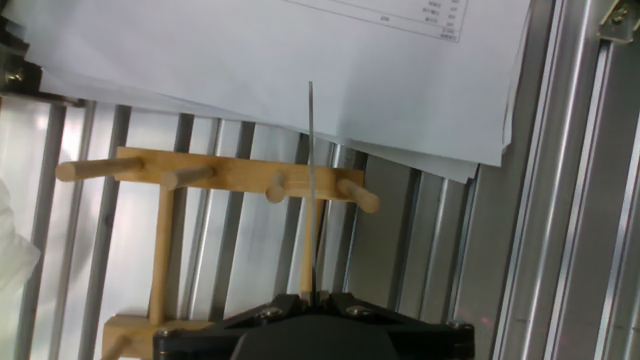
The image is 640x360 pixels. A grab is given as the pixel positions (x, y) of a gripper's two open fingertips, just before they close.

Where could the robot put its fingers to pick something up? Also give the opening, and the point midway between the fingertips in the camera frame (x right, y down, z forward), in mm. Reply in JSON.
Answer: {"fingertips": [[203, 146], [205, 204]], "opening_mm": 33, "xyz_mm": [-68, 0, 260]}

